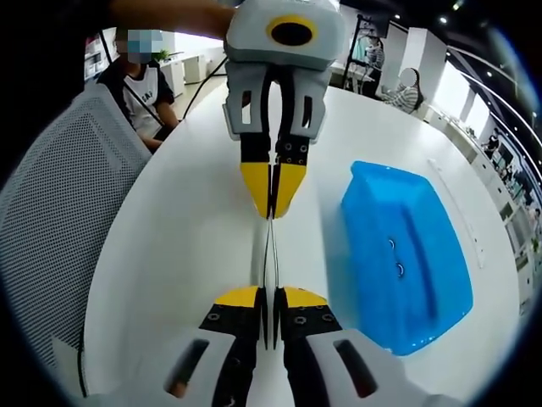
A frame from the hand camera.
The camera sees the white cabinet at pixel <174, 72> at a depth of 2093 mm.
